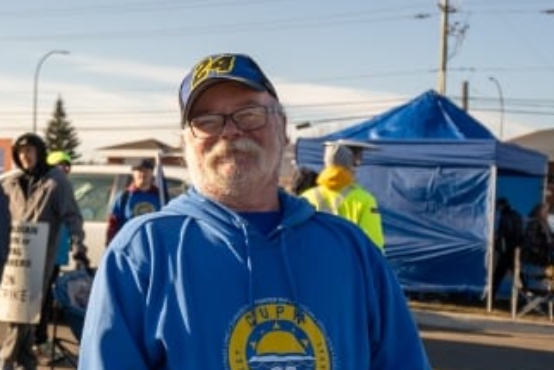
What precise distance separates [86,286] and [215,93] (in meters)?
5.56

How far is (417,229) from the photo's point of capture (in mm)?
16415

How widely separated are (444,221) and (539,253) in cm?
183

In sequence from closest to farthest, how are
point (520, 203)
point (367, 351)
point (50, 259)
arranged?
1. point (367, 351)
2. point (50, 259)
3. point (520, 203)

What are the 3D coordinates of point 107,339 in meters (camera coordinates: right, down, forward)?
(-0.36, 0.33, 2.10)

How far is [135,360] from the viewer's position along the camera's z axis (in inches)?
82.7

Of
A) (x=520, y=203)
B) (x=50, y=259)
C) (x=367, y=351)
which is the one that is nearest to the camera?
(x=367, y=351)

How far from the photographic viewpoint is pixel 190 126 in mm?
2374

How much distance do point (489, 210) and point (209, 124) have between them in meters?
13.9

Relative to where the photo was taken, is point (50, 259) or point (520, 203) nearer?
point (50, 259)

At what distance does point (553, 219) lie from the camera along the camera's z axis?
177 ft

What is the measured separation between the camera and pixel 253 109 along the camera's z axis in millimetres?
2333

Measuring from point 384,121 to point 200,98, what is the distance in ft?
49.0

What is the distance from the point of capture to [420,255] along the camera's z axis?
16399 millimetres

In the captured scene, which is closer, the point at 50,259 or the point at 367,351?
the point at 367,351

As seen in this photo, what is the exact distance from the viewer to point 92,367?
83.6 inches

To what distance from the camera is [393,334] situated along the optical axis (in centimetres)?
236

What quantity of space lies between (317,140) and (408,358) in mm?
14013

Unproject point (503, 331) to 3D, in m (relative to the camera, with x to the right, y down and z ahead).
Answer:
(3.01, 1.95, 13.38)

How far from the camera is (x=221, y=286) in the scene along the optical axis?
2145 millimetres

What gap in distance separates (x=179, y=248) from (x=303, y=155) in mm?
14340

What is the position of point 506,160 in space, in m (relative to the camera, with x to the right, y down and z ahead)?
(3.64, -0.37, 16.15)
